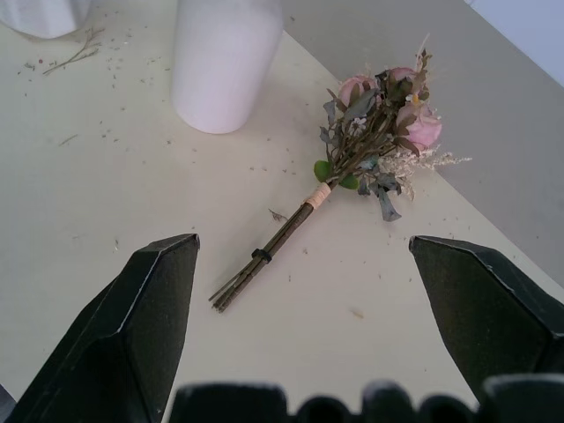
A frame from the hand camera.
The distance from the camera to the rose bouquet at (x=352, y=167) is 31.6cm.
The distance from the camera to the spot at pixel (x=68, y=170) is 25.8cm.
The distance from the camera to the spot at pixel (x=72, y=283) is 22.8cm.
